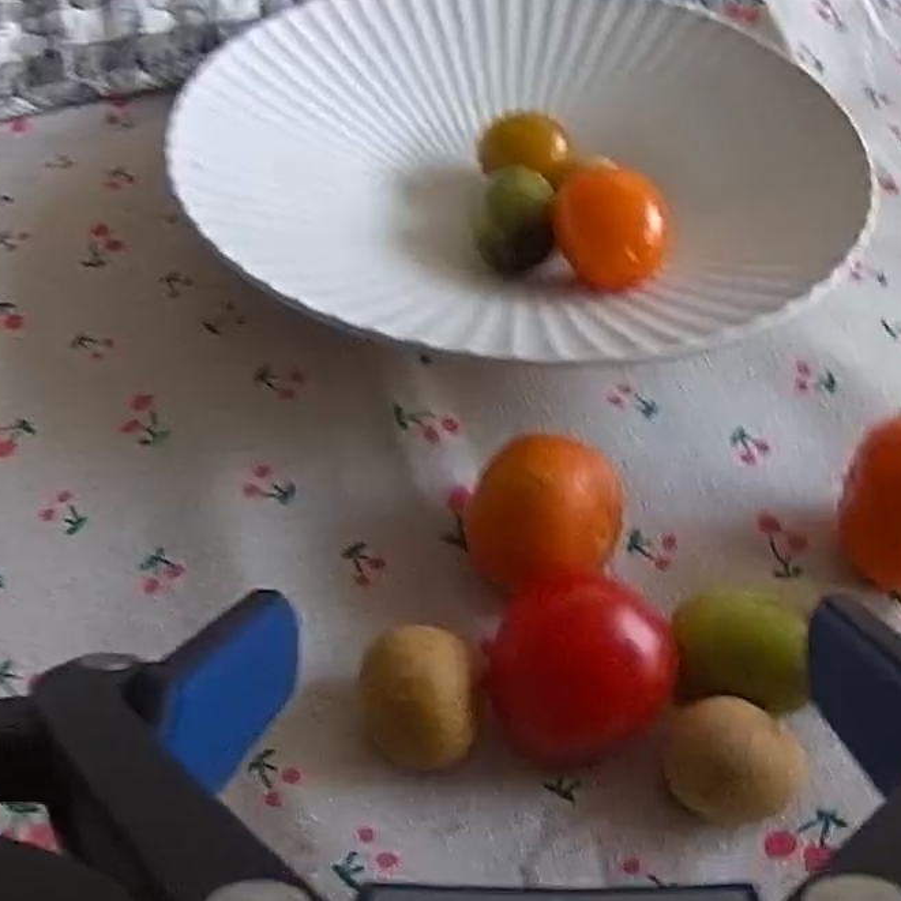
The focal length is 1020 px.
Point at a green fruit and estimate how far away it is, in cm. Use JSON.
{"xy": [518, 201], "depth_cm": 28.9}
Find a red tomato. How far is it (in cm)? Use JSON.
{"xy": [579, 675], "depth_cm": 18.9}
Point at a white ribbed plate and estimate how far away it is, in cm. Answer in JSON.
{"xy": [322, 139], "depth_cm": 32.1}
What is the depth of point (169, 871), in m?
0.063
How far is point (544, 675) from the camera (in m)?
0.190
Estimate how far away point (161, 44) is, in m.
0.358
